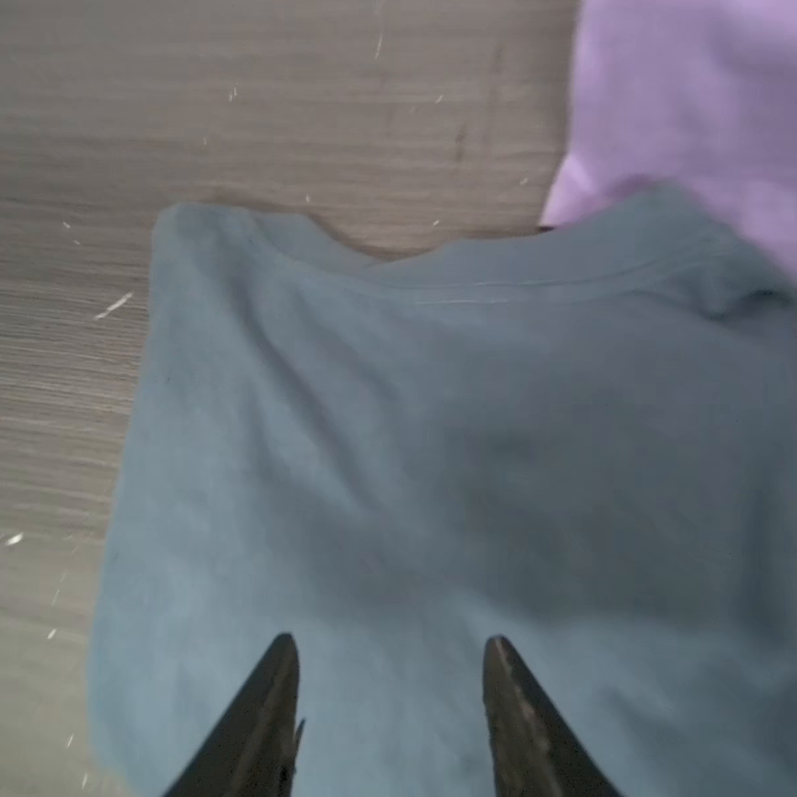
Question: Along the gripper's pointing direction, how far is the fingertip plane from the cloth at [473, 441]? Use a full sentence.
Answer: Along the gripper's pointing direction, the cloth at [473, 441] lies ahead of the fingertips by 100mm.

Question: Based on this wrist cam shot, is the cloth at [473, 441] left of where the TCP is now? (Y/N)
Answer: N

